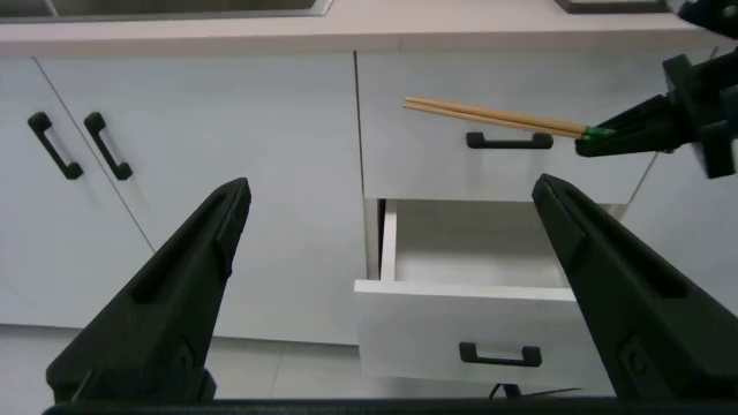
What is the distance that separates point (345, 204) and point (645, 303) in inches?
19.85

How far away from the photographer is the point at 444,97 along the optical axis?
0.45 meters

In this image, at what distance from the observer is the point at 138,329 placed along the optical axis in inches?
2.88

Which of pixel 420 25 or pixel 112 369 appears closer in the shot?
pixel 112 369

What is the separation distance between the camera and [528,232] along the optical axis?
740 mm

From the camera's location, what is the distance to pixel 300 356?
906mm

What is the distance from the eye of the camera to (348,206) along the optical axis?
0.58 m

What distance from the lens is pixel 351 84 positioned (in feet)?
1.47

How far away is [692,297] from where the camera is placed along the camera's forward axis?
78 mm

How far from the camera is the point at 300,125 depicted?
489 mm

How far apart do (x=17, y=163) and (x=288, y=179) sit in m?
0.41

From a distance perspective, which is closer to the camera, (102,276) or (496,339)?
(496,339)

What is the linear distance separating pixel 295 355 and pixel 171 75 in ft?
2.23

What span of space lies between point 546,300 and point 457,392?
51.7cm

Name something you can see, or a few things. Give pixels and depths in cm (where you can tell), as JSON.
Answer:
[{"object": "drawer", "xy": [473, 259], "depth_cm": 69.6}, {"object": "black handle", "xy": [506, 141], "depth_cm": 46.6}, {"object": "chopsticks", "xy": [496, 115]}]

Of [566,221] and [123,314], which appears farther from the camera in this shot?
[566,221]

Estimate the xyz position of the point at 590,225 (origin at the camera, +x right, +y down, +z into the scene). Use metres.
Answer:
(0.062, 0.003, 0.105)

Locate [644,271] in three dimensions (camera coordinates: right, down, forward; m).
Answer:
(0.064, 0.013, 0.088)
